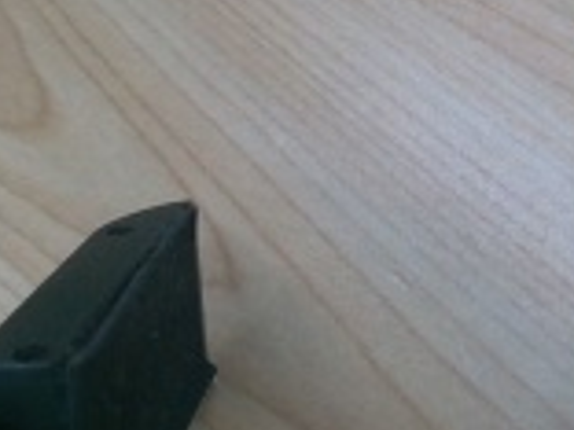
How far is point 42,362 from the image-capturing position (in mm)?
65

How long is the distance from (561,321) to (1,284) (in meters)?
0.078

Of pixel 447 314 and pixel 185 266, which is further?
pixel 447 314

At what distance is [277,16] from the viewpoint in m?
0.132

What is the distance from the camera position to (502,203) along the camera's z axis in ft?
0.378

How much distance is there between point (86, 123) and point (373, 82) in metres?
0.044

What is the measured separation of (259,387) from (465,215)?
38mm

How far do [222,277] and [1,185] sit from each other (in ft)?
0.118

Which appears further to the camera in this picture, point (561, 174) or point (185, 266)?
point (561, 174)

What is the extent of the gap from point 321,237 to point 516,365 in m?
0.033

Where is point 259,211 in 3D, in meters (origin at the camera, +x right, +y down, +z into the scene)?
(-0.004, -0.001, 0.119)

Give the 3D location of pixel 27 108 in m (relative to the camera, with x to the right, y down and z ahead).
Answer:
(-0.039, -0.016, 0.129)

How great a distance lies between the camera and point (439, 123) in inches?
4.79

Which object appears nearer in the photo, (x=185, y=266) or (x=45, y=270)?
(x=185, y=266)

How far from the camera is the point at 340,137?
0.401 ft

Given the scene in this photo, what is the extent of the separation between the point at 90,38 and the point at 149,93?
0.58 inches

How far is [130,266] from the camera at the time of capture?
7.8 cm

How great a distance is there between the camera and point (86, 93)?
129 millimetres

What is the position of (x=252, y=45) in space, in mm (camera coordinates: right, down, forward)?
(-5, -27, 130)

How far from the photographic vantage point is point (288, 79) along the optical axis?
0.417 feet

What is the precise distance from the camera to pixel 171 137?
125mm
